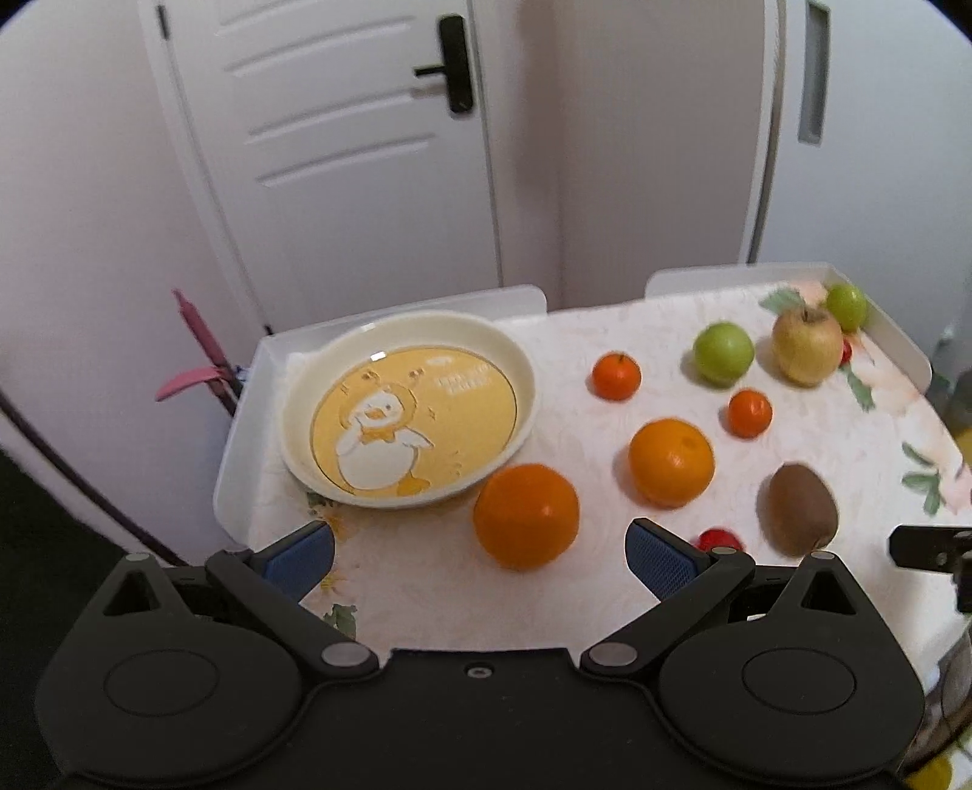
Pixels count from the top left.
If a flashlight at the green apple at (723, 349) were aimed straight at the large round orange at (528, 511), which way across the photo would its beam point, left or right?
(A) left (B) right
A
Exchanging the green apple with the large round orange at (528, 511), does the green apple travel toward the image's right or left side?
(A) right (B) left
B
